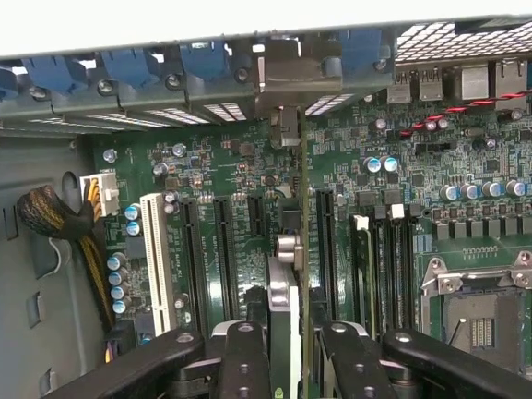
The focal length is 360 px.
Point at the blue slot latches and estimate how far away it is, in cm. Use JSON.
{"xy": [130, 66], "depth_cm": 9.5}
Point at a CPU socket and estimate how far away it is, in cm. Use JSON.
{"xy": [475, 307], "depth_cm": 22.6}
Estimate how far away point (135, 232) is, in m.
0.215
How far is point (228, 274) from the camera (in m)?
0.224
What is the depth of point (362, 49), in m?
0.095
